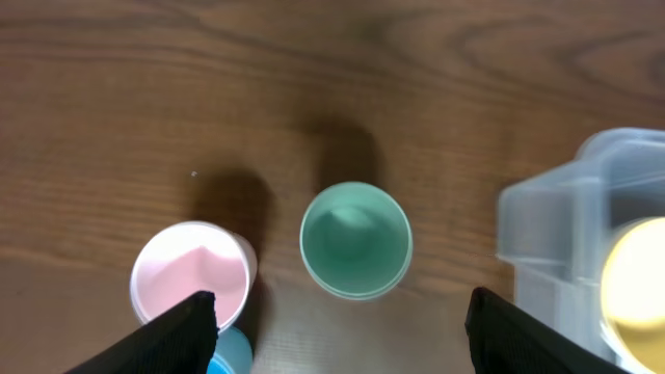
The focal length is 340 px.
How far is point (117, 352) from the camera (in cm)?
6.1
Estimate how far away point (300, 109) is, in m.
0.326
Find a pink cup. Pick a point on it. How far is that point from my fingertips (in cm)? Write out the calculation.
Where the fingertips would meet: pixel (331, 307), depth: about 9.5 cm
Pink cup: pixel (194, 258), depth: about 28.3 cm
Ahead = object depth - fingertip depth = 28.3 - 9.5 = 18.8 cm
Right of the fingertips: about -11.7 cm
Down from the fingertips: about 2.5 cm
Straight-line distance = sqrt(ahead^2 + right^2 + down^2) = sqrt(18.8^2 + (-11.7)^2 + 2.5^2) = 22.3 cm
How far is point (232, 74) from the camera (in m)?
0.328
